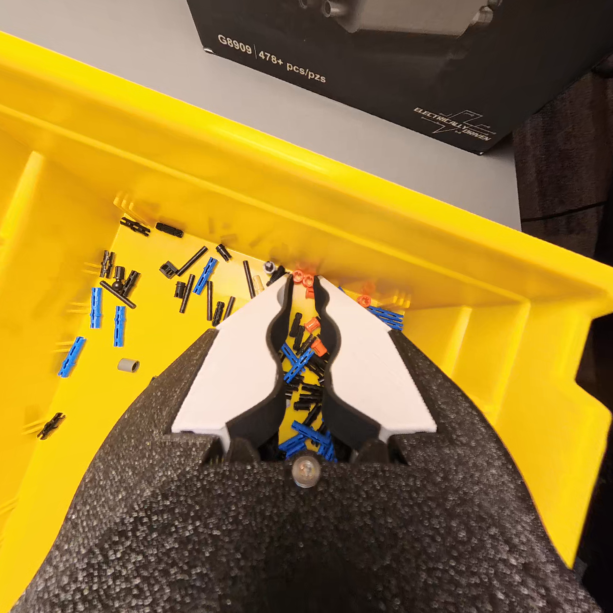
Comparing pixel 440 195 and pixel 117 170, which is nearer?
pixel 117 170

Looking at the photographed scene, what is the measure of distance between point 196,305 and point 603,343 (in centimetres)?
26.1

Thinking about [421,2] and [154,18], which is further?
[154,18]

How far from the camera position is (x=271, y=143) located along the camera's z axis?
63 millimetres

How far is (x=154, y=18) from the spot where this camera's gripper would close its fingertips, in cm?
18.7

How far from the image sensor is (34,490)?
14.7cm

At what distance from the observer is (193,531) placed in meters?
0.04

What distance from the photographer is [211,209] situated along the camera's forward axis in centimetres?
10.7

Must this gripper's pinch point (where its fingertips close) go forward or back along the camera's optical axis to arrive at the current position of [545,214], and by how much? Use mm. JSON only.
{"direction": "forward", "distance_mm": 799}

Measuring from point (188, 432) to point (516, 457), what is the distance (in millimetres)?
96

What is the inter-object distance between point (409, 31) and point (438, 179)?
7.9 centimetres

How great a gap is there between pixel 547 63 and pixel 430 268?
0.356 ft

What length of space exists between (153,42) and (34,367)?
0.20 meters

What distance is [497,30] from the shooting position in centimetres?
10.4

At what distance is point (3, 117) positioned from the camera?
83 millimetres

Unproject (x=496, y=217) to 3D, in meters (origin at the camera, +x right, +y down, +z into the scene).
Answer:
(0.127, -0.059, 0.172)

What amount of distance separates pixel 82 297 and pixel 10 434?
2.95 inches

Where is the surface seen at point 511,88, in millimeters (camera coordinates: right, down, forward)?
(99, -105, 124)

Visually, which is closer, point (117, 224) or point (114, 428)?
point (114, 428)

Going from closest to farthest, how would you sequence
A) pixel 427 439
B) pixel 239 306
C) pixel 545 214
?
pixel 427 439
pixel 239 306
pixel 545 214

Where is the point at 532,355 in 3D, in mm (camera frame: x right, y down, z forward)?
(74, 16, 84)

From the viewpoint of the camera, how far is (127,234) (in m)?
0.15

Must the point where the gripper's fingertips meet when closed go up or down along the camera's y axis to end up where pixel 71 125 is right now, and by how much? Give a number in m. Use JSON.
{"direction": "up", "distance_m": 0.040}

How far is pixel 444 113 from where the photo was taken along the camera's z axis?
148 millimetres

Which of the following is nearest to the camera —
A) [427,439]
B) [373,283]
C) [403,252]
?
[427,439]

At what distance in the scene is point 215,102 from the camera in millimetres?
160

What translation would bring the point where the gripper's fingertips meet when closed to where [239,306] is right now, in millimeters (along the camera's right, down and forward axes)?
(-41, 14, 4)
